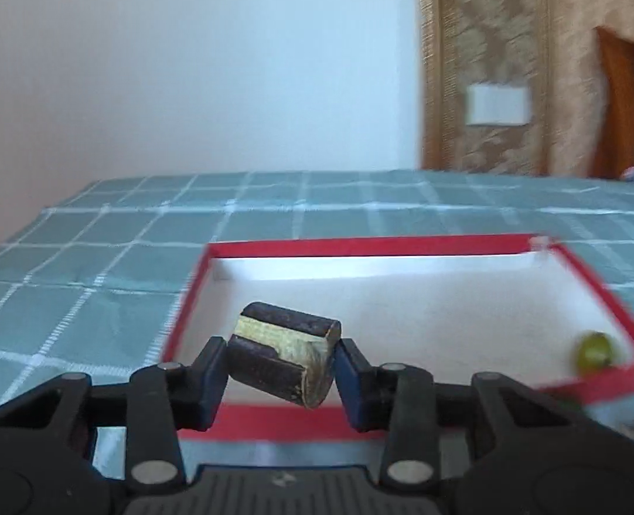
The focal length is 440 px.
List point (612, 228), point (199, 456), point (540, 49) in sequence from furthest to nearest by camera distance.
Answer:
1. point (540, 49)
2. point (612, 228)
3. point (199, 456)

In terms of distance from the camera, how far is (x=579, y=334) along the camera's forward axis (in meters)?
0.293

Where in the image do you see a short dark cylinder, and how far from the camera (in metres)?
[283, 361], 0.134 metres

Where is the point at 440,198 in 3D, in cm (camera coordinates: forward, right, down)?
(57.3, 16.9, -7.8)

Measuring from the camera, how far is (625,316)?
0.856 feet

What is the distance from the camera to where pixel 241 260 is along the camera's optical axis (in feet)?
1.199

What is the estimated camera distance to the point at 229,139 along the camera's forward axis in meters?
0.868

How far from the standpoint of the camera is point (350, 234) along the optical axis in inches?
18.54

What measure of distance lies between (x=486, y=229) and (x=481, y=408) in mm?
435

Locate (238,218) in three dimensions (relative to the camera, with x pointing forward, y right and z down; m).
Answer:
(0.518, -0.094, -0.047)

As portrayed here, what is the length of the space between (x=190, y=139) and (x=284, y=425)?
0.756m

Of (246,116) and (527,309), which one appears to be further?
(246,116)

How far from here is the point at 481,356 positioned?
11.07 inches

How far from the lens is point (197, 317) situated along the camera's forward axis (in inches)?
12.01

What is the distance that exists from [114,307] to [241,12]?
685 mm

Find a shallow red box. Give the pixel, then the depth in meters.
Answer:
(606, 293), 0.289 meters

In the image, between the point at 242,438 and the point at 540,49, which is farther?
the point at 540,49

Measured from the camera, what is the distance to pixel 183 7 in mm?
731

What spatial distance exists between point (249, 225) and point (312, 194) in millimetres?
134
